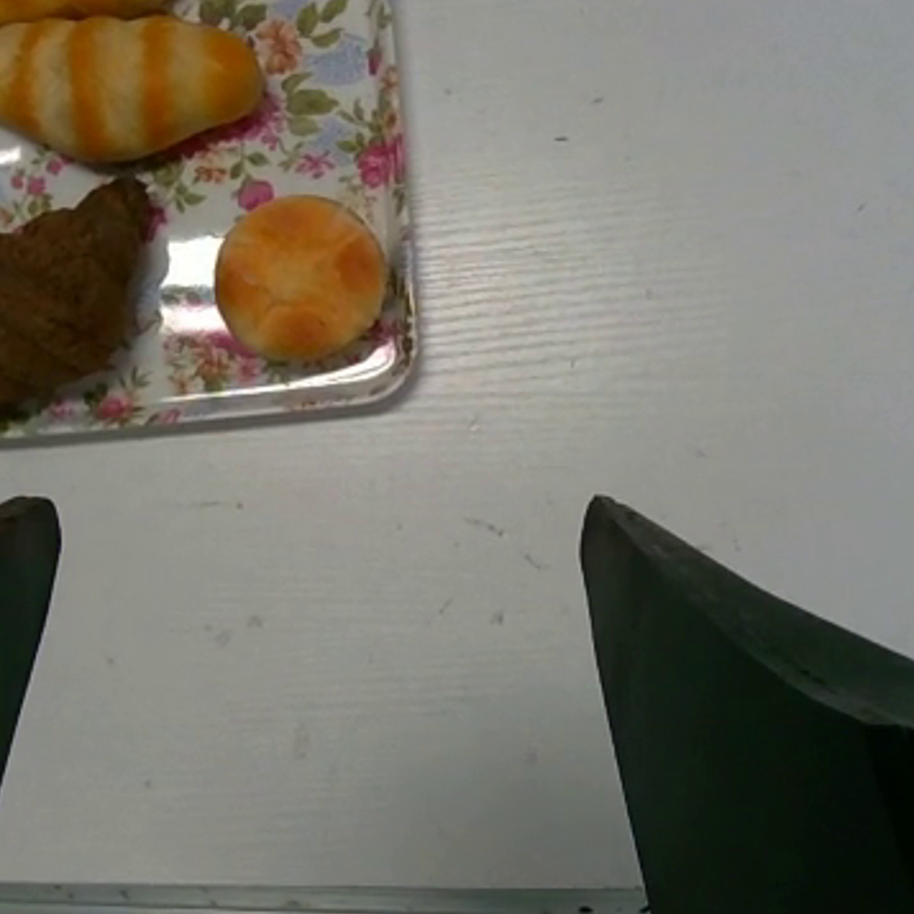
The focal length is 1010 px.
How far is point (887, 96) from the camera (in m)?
0.40
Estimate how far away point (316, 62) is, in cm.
42.9
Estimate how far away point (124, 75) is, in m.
0.40
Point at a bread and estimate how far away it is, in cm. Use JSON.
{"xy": [108, 90], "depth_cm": 40.2}
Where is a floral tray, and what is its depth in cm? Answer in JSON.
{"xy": [398, 380], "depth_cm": 40.8}
